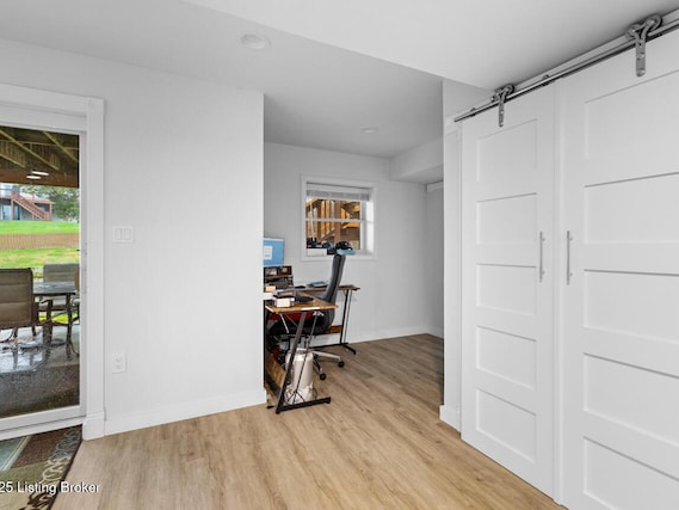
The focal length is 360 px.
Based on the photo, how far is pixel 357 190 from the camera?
503cm

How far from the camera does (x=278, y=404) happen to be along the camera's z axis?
275 cm

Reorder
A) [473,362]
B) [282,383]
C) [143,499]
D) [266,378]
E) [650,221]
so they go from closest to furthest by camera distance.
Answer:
[650,221] → [143,499] → [473,362] → [282,383] → [266,378]

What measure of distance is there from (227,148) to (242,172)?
208mm

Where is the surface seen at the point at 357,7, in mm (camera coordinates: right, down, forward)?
(69, -928, 1351)

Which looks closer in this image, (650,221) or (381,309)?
(650,221)

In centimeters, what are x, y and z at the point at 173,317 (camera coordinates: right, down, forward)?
(-120, 45, 265)

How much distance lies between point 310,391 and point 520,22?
273 centimetres

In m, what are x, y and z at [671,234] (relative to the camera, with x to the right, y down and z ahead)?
(1.25, -0.08, 1.31)

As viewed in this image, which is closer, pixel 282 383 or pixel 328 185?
pixel 282 383

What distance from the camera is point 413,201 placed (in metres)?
5.28

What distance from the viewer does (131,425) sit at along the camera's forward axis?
2495mm

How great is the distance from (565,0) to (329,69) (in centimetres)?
163

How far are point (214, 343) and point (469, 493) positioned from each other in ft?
6.42

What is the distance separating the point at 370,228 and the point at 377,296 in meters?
0.97

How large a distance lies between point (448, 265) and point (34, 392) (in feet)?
9.80

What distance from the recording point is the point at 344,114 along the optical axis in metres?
3.45

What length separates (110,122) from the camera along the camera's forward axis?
8.11 feet

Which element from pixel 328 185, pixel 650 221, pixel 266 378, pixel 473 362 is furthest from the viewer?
pixel 328 185

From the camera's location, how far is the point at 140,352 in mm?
2555

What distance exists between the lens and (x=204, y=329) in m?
2.74

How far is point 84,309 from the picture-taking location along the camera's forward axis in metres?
2.56

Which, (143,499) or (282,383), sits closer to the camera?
(143,499)
